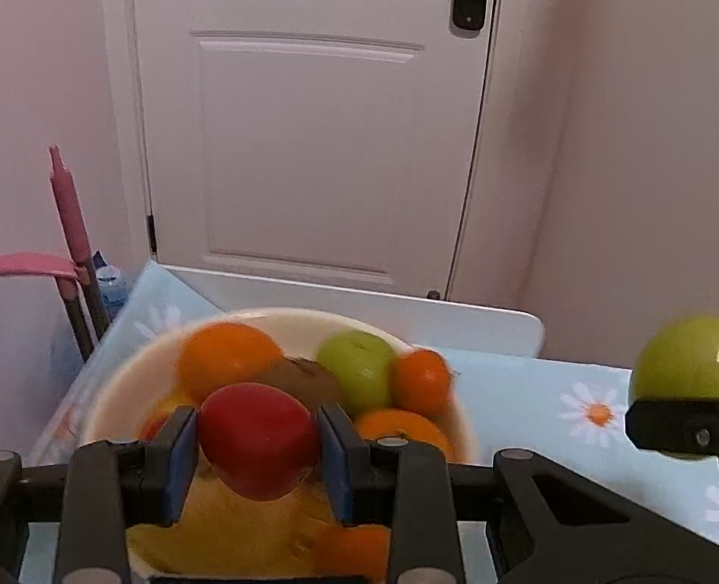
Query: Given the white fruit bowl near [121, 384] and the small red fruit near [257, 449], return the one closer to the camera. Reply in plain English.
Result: The small red fruit is closer.
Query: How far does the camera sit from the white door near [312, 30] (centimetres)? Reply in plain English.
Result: I'd say 107.3 cm.
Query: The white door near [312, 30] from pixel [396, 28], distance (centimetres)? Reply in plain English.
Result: Somewhere around 17.1 cm.
